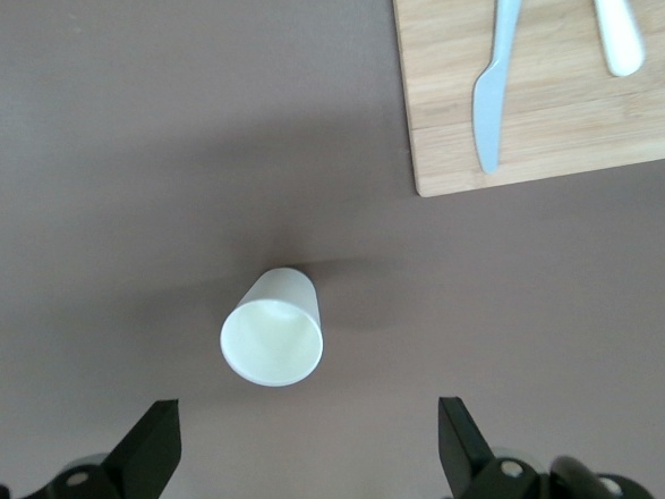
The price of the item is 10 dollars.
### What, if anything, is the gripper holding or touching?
The gripper isn't holding or touching anything.

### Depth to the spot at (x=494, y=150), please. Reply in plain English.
Along the camera's viewing axis, the spot at (x=494, y=150) is 338 millimetres out.

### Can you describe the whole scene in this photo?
A white cup is on a plain grey surface, with its open end towards the camera. In the upper right is a light wooden board with a pale blue knife and the end of a white utensil or handle on it. Two black gripper fingers come in from the bottom edge.

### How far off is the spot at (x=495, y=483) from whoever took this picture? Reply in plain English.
Relative to the camera, the spot at (x=495, y=483) sits at a depth of 99 millimetres.

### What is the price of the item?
The price is 10 dollars.

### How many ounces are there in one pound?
16 ounces

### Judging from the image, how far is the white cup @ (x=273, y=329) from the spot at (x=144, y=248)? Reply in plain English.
A string stretched from the white cup @ (x=273, y=329) to the spot at (x=144, y=248) would measure 134 millimetres.

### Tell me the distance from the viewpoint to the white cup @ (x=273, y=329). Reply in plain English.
The range from the camera to the white cup @ (x=273, y=329) is 389 millimetres.

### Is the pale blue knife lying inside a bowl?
No, it is lying on a wooden board.

